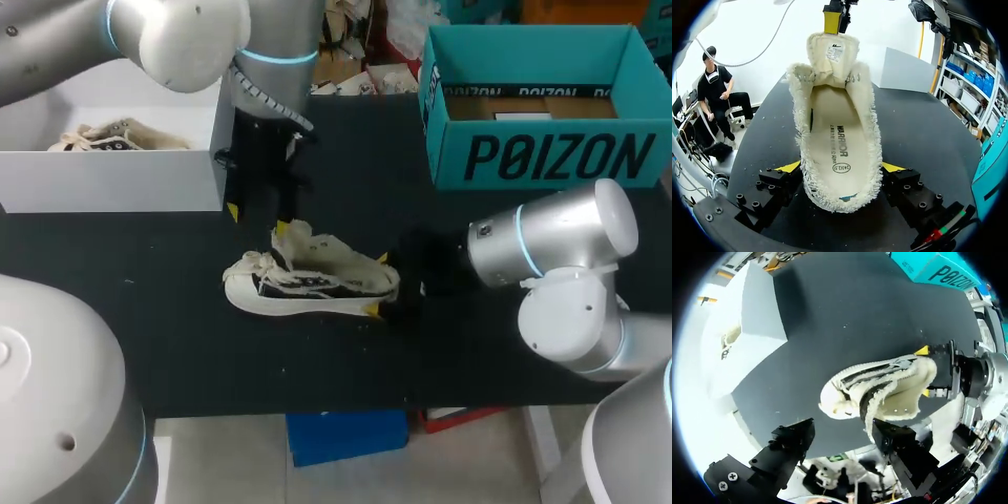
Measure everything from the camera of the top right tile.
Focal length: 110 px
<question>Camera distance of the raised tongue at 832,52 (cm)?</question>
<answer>13.1 cm.</answer>
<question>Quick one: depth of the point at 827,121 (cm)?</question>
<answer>13.9 cm.</answer>
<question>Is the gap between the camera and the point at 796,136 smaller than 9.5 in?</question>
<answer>Yes.</answer>
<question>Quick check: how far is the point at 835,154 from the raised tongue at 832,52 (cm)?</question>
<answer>13.2 cm.</answer>
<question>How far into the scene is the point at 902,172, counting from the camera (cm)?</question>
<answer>7.0 cm.</answer>
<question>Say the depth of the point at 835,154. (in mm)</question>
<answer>111 mm.</answer>
